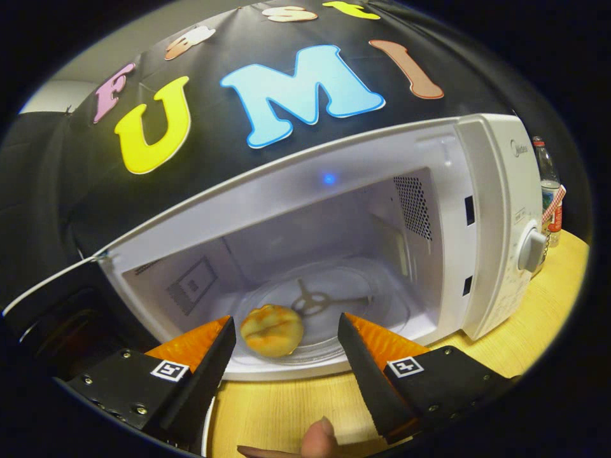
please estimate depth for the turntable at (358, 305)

About 24.5 centimetres

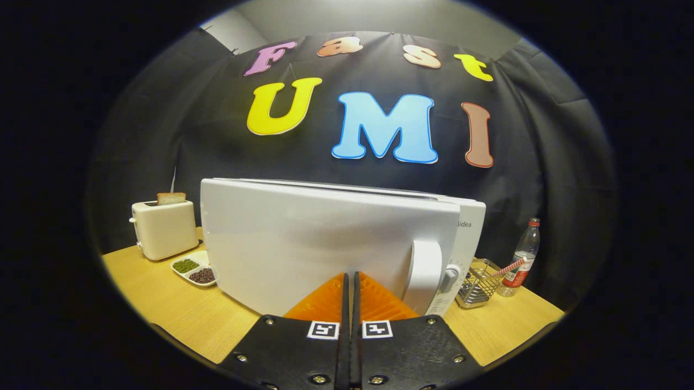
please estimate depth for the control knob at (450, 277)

About 16.6 centimetres

